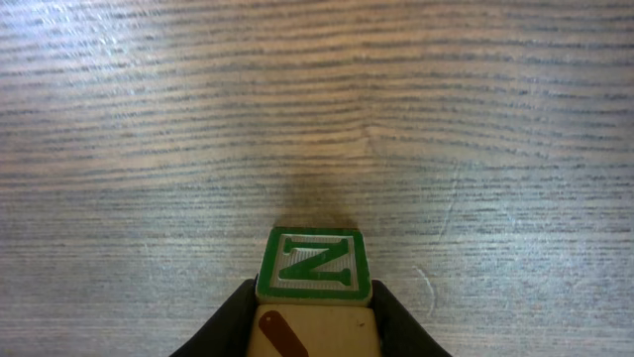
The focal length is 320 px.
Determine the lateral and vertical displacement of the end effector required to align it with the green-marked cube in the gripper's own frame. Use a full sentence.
To aim the arm at the green-marked cube, jog it 0.000 meters to the right and 0.013 meters up.
